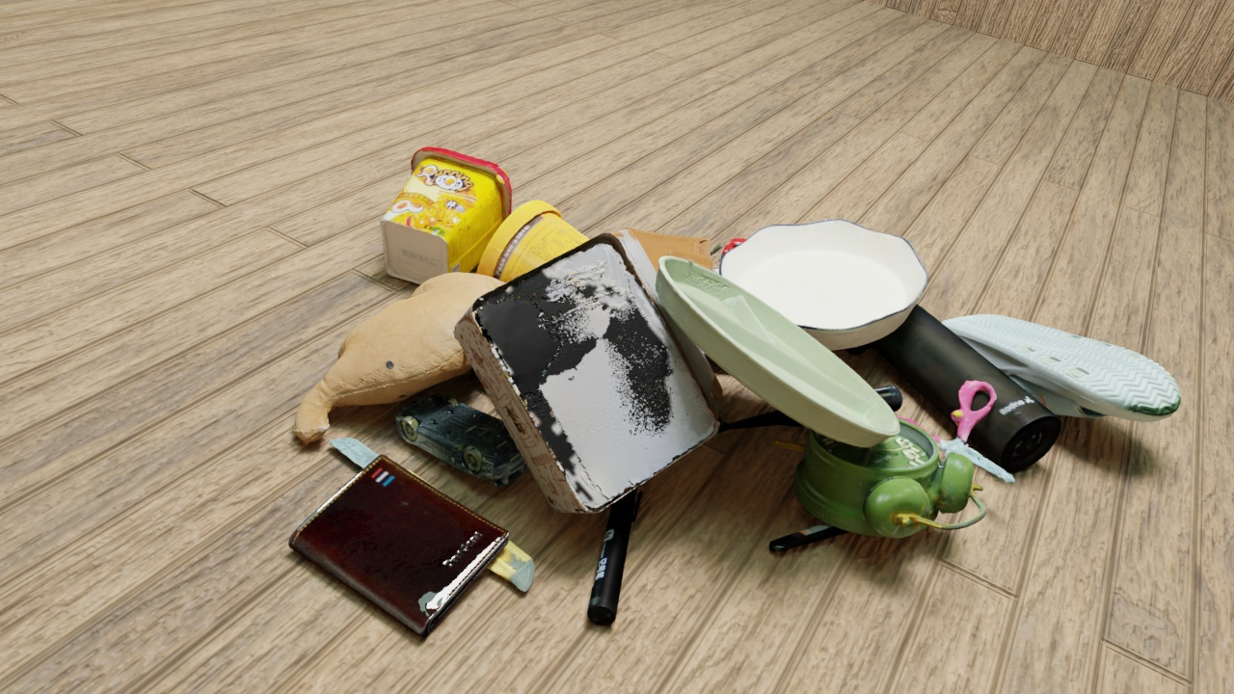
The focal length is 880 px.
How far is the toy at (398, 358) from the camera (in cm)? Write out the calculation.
Opposite edges: (296, 436), (501, 282)
True size across the view ≈ 21.8 cm
Size in pixels = √((501 − 296)² + (436 − 282)²) = 256 px
Depth = focal length × true size ÷ size in pixels = 880 × 21.8 ÷ 256 = 74.9 cm
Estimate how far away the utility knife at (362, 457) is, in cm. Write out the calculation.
Opposite edges: (347, 437), (533, 580)
True size across the view ≈ 17.5 cm
Size in pixels = √((533 − 347)² + (580 − 437)²) = 235 px
Depth = focal length × true size ÷ size in pixels = 880 × 17.5 ÷ 235 = 65.5 cm
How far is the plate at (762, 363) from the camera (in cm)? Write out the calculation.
Opposite edges: (659, 266), (895, 435)
True size across the view ≈ 23.1 cm
Size in pixels = √((895 − 659)² + (435 − 266)²) = 290 px
Depth = focal length × true size ÷ size in pixels = 880 × 23.1 ÷ 290 = 70.1 cm
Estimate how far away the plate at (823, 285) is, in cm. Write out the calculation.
Opposite edges: (720, 274), (928, 274)
True size across the view ≈ 21.3 cm
Size in pixels = 928 − 720 = 208 px
Depth = focal length × true size ÷ size in pixels = 880 × 21.3 ÷ 208 = 90.1 cm
